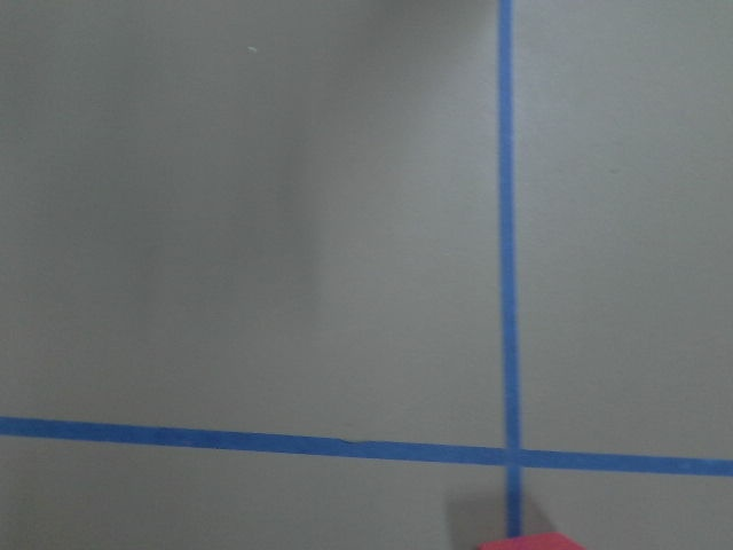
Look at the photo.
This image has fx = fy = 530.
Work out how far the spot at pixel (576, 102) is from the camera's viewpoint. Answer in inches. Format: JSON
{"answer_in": 14.3}

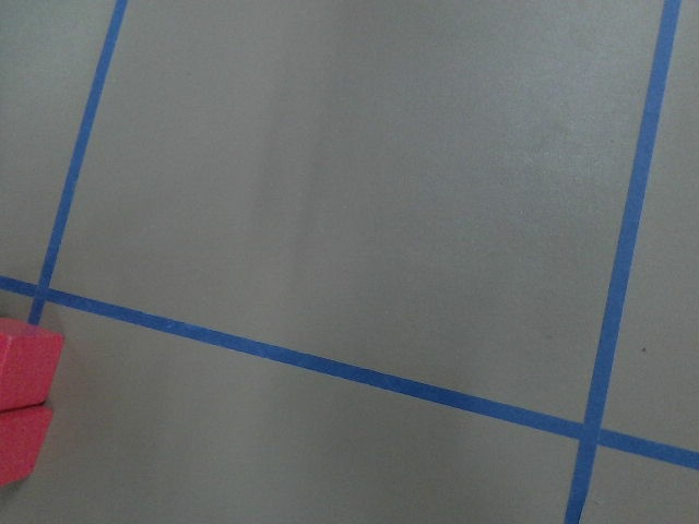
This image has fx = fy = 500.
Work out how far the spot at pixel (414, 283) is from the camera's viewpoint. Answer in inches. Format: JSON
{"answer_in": 13.2}

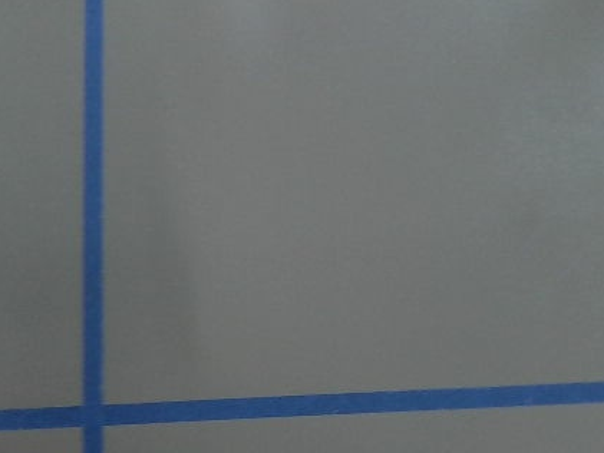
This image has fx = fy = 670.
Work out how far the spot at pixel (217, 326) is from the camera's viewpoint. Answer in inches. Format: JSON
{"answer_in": 12.9}

